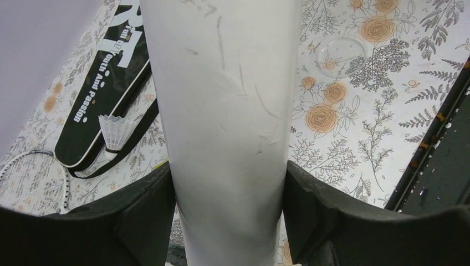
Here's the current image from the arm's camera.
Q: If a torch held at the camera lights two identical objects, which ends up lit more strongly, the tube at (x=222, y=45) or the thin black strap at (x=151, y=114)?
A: the tube
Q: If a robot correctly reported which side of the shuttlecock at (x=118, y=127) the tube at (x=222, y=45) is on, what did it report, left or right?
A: right
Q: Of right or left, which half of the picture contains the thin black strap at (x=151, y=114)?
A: left
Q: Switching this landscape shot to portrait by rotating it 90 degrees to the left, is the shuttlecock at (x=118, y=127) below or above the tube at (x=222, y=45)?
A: below
